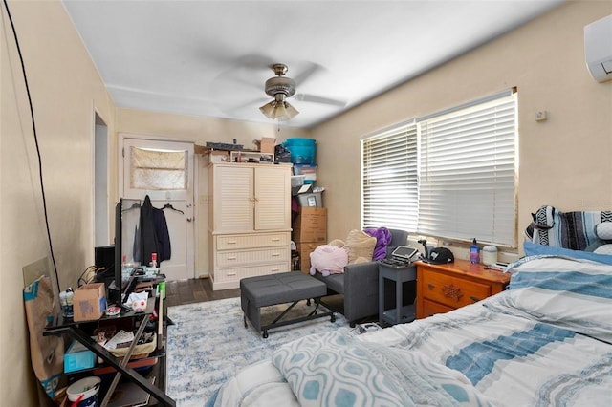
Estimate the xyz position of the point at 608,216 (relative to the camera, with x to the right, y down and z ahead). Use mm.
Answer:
(1750, 75, 1620)

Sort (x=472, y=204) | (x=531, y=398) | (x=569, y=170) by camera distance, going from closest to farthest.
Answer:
1. (x=531, y=398)
2. (x=569, y=170)
3. (x=472, y=204)

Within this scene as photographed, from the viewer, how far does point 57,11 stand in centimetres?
176

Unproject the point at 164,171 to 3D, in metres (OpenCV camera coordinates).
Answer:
(-2.14, -0.49, 4.25)

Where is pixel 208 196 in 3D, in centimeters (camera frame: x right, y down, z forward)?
(-156, -11, 449)

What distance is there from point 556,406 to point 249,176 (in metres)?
3.89

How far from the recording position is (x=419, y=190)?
119 inches

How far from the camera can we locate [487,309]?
1.53 m

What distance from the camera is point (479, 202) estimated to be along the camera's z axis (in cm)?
246

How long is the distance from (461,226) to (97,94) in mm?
3756

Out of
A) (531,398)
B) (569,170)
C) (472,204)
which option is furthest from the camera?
(472,204)

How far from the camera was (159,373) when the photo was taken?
1.61 metres

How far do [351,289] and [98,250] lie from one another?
2.16m

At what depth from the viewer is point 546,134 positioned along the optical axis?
1993 millimetres

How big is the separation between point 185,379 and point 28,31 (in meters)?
2.19

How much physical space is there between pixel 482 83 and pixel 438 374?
2.46 meters

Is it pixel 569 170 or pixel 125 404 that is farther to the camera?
pixel 569 170

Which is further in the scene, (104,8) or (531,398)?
(104,8)

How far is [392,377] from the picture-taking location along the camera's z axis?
73 cm

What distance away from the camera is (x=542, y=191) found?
2.01 m

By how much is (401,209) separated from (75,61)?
10.8 feet

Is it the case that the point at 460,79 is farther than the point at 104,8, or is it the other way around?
the point at 460,79

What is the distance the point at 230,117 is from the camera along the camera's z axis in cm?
451
